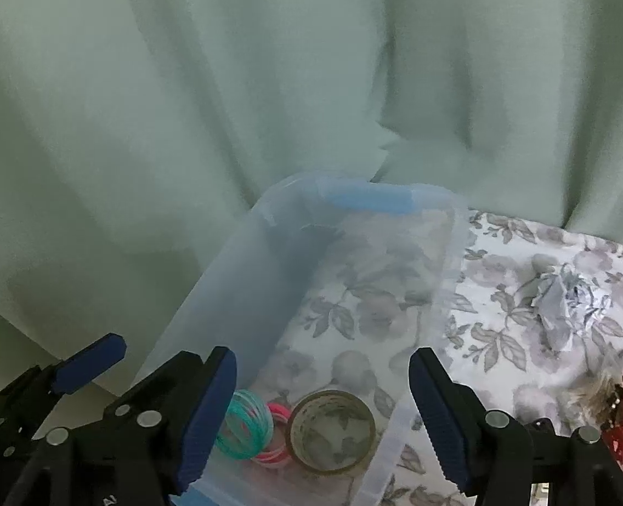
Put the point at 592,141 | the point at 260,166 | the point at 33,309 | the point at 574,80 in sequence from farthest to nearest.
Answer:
1. the point at 260,166
2. the point at 592,141
3. the point at 574,80
4. the point at 33,309

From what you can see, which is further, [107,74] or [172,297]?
[172,297]

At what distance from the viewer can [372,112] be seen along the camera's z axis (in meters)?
0.432

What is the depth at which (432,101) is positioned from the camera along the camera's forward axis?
0.361m

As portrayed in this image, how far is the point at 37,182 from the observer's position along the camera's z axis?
0.205m

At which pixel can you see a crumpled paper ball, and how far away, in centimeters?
[566,305], 27.0 centimeters

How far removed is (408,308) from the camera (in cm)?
39.6

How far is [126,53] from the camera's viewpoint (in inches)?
8.72

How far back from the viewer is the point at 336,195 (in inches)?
13.44

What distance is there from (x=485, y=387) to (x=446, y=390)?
280 millimetres

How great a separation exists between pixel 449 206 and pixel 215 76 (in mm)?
295

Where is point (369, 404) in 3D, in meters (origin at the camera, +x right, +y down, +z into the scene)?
(0.062, 0.162, 0.331)

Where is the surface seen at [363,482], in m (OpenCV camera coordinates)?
(0.028, 0.124, 0.150)

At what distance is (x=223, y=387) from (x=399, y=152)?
45.9 cm

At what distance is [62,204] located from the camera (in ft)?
0.760

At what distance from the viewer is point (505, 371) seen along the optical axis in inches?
11.99

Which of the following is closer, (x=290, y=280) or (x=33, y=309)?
(x=33, y=309)

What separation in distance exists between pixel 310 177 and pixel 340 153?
0.121 meters
